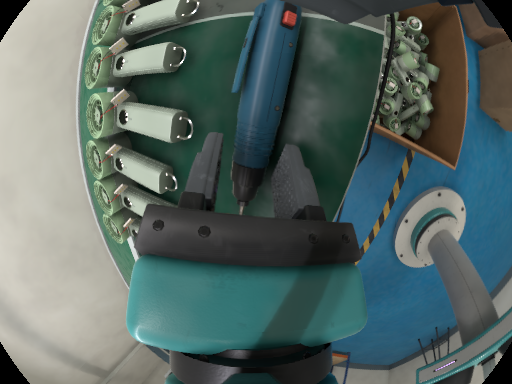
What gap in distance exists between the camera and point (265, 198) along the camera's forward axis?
17.3cm

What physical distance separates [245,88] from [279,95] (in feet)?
0.081

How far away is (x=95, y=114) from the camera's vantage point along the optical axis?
15.5cm

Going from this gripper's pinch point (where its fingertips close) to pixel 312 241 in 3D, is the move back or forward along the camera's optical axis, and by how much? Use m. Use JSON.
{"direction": "back", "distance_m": 0.061}

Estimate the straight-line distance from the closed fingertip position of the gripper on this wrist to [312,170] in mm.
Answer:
55

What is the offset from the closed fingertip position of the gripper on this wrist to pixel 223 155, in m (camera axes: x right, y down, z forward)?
(-0.028, -0.012, 0.044)

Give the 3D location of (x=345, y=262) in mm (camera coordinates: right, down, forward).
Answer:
(40, 31, 68)

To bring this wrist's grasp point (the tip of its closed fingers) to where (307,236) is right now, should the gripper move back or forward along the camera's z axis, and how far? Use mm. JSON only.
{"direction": "back", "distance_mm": 59}

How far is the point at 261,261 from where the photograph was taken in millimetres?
60

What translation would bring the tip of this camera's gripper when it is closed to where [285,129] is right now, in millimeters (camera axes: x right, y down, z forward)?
(29, -27, 12)

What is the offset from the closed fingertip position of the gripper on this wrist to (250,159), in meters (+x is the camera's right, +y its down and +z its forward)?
(0.000, 0.001, 0.002)

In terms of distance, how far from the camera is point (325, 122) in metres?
0.126

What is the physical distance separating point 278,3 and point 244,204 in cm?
16.8

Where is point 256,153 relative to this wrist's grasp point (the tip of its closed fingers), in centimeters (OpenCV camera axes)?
(0.5, -0.4, 0.0)

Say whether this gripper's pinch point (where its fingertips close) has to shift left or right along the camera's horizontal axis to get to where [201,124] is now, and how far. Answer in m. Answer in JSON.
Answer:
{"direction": "left", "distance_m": 0.052}

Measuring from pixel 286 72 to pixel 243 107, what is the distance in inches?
1.59

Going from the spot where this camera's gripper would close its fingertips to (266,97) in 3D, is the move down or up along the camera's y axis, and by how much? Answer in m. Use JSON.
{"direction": "up", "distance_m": 0.039}

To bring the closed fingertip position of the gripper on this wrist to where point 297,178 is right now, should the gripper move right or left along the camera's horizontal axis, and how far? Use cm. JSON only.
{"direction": "right", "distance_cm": 2.8}

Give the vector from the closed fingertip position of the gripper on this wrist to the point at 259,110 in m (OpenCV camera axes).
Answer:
(0.007, -0.031, -0.016)

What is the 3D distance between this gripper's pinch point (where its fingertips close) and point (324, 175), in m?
0.064
